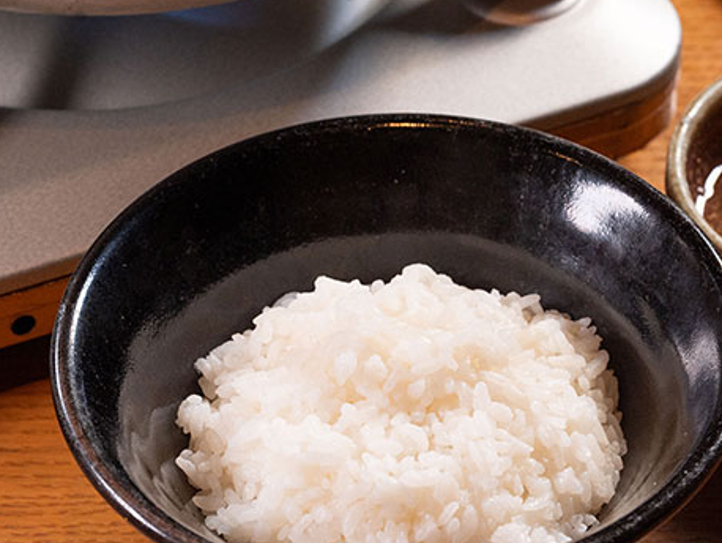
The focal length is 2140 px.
**Let me know the depth of the white rice located at (404, 430). Report lengths in centimeters. Number only.**
44.1

**In three-dimensional space, how far apart are the white rice located at (404, 430) and the spot at (287, 29)? Report lengths in centimeters. Number only.**
16.1

**Which is at less depth: the spot at (287, 29) or the spot at (437, 329)?**
spot at (437, 329)

**What distance is there between the spot at (538, 430) and the spot at (437, 329)? Report lengths in centimeters. Number only.**
3.3

**What depth would a depth sensor at the camera report for the spot at (538, 430)? Report lengths in centimeters. Number only.**
44.4

**What is the distance between the camera and the spot at (399, 436)? Report lengths in centimeters. Number only.**
44.1

